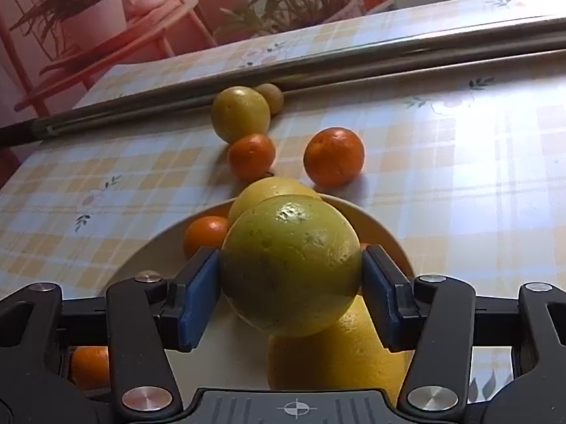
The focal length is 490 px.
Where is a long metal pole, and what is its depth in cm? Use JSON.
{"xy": [535, 36], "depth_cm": 32.7}
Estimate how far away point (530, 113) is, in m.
0.292
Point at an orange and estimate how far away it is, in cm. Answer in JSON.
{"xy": [333, 159], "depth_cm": 29.4}
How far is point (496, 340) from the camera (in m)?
0.086
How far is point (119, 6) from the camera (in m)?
0.944
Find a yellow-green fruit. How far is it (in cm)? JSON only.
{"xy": [289, 256], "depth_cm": 12.5}
